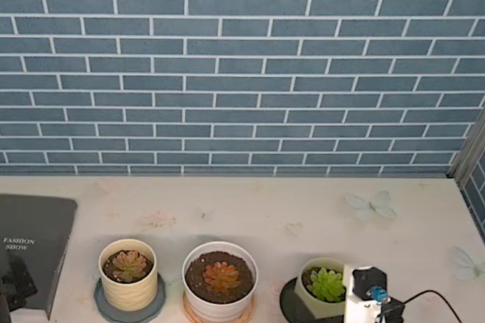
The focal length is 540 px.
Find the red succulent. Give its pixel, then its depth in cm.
(223, 276), 93.5 cm
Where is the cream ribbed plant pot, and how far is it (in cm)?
(128, 266), 96.9 cm
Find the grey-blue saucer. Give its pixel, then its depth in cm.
(127, 318), 99.1 cm
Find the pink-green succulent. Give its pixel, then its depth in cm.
(124, 265), 97.1 cm
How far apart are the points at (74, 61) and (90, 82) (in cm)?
5.4
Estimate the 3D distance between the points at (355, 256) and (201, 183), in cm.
36.8
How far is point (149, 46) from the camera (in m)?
1.021
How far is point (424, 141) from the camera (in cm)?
120.7
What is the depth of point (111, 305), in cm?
99.6
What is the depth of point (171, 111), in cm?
114.1
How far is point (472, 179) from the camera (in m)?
1.243
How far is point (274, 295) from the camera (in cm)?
103.2
